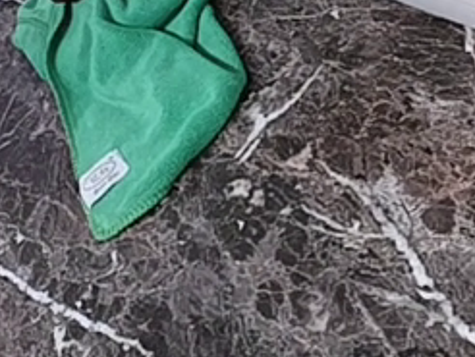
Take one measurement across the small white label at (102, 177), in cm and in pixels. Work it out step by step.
Physical size ≈ 3.5 cm
Edges: (81, 197), (122, 159)
Size in the image = sqrt((122 - 81)^2 + (197 - 159)^2) = 56 px
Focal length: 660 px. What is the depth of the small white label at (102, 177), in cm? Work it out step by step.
Depth = focal length * physical size / size in the image = 660 * 3.5 / 56 = 41.2 cm
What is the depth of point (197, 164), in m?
0.368
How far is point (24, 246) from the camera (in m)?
0.405
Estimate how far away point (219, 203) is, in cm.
34.3
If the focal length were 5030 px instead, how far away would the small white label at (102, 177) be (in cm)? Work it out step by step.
Depth = focal length * physical size / size in the image = 5030 * 3.5 / 56 = 314.4 cm
